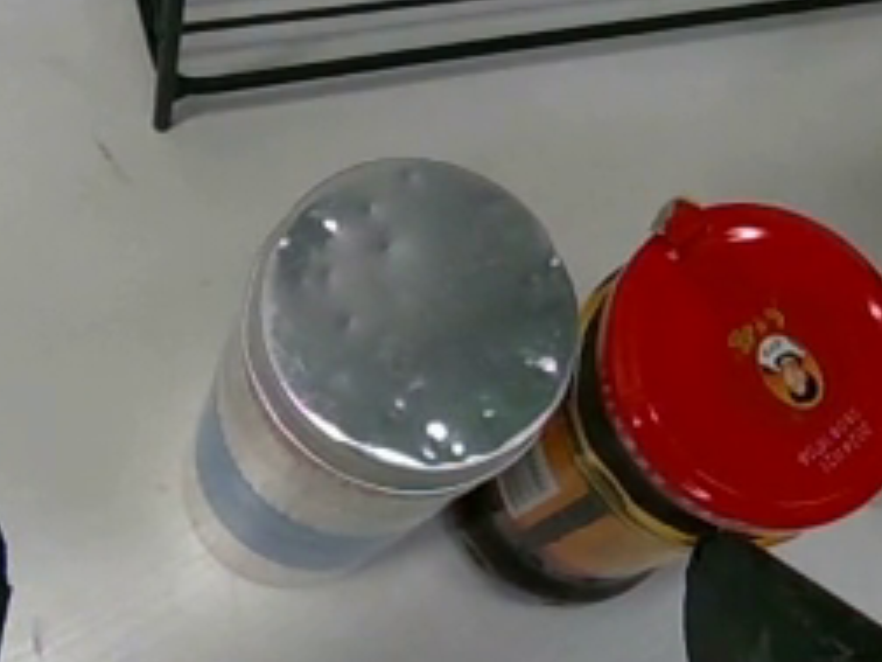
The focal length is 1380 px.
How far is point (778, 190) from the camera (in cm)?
43.1
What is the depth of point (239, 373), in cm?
25.1
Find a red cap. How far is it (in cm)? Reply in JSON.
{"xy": [761, 366], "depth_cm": 26.3}
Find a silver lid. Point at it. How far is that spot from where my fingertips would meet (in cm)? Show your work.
Where the fingertips would meet: pixel (336, 551), depth ≈ 14.9 cm
Silver lid: pixel (411, 334), depth ≈ 23.3 cm
Ahead = object depth − fingertip depth = 23.3 − 14.9 = 8.4 cm
Right of the fingertips ≈ 0.9 cm
Down from the fingertips ≈ -2.7 cm
Distance = √(ahead² + right² + down²) = √(8.4² + 0.9² + (-2.7)²) = 8.9 cm
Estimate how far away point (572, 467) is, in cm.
29.3
